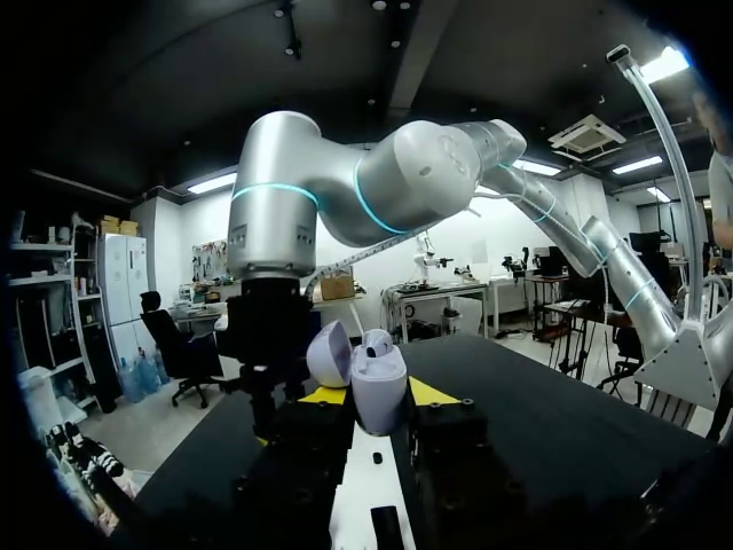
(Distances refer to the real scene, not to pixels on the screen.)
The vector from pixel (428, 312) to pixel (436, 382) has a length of 2.86 m.
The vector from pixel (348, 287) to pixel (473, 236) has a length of 2.00 m.
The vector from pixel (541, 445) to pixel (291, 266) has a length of 0.35 m.
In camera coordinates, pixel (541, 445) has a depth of 0.21 m.
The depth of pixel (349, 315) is 3.11 m.
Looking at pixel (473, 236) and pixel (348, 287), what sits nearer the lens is pixel (348, 287).
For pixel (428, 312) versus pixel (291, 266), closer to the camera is pixel (291, 266).
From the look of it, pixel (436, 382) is 0.45 m from the camera.
